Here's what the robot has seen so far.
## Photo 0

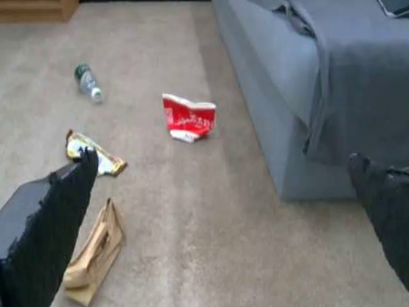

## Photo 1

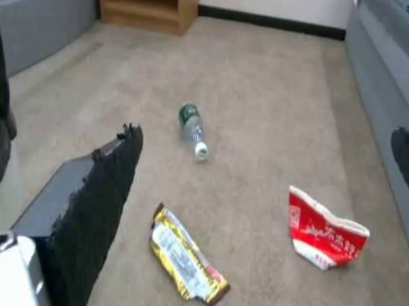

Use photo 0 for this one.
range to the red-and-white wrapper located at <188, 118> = 0.872 m
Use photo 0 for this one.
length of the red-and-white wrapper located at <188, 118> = 0.156 m
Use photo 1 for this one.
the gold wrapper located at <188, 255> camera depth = 0.565 m
